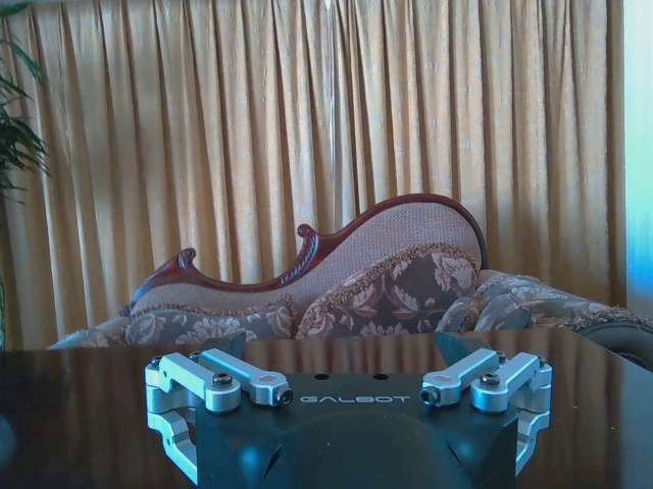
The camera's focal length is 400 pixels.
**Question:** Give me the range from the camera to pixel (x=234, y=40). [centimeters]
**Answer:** 230.9 cm

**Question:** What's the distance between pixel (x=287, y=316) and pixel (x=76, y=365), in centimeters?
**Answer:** 107.1 cm

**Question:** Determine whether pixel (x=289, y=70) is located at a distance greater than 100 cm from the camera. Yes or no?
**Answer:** yes

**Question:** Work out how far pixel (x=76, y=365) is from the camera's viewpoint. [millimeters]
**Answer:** 603 mm

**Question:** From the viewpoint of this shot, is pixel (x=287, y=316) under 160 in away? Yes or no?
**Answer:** yes

